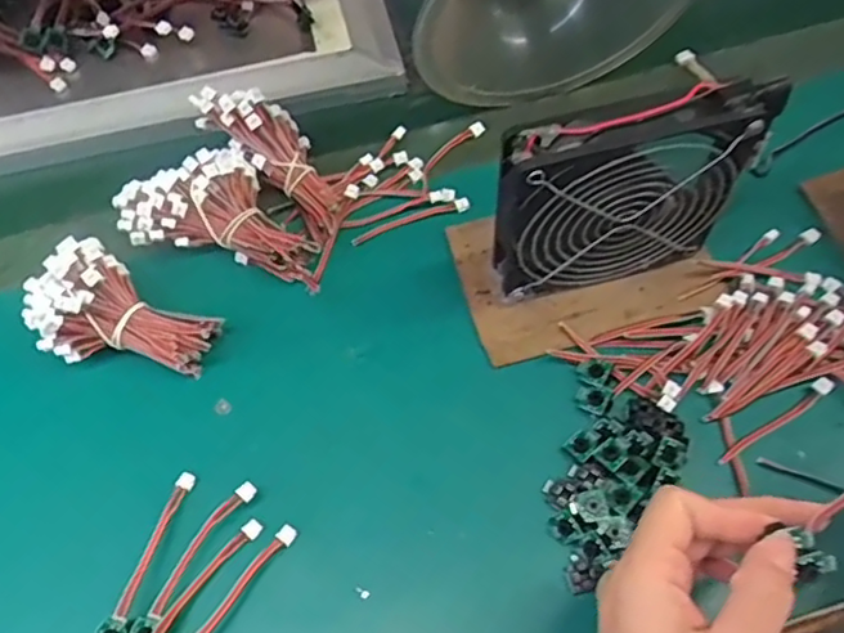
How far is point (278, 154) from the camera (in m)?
0.457
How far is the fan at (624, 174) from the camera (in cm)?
39.3
